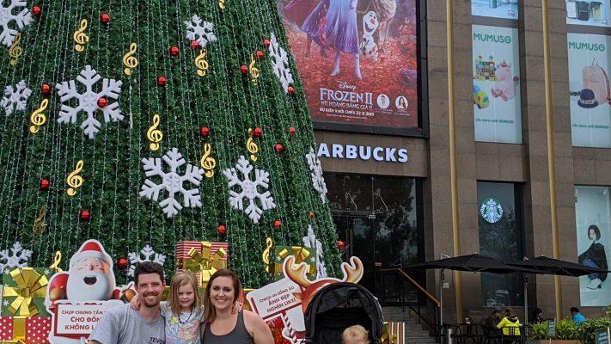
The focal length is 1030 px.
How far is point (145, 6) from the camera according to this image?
14.4m

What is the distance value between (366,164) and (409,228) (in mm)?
2301

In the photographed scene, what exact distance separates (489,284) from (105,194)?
17762mm

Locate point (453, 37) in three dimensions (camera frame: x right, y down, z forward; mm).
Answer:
(4169, -3805, 29526)

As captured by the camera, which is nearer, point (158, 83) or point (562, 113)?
point (158, 83)

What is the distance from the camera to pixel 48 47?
1410 centimetres

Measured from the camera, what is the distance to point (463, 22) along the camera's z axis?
29.8 meters

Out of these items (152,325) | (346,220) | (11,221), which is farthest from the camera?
(346,220)

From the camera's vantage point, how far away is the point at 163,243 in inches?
529

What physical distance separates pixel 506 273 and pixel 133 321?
22.5m

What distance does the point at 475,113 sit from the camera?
29.9 meters

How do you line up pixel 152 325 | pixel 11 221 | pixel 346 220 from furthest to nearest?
pixel 346 220 → pixel 11 221 → pixel 152 325

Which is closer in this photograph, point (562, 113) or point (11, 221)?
point (11, 221)

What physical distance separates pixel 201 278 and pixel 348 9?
652 inches

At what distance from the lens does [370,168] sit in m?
28.1

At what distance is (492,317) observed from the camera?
87.1 ft

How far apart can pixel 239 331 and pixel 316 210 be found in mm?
8067

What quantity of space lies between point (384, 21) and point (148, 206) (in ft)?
53.3

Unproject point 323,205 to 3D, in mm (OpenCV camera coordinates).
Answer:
(268, 513, 15648)

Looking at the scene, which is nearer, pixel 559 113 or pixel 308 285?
pixel 308 285

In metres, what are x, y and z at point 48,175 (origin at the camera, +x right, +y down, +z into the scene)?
(-3.40, 0.04, 13.53)

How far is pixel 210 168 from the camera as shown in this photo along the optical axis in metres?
13.9

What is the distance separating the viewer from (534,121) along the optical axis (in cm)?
3014
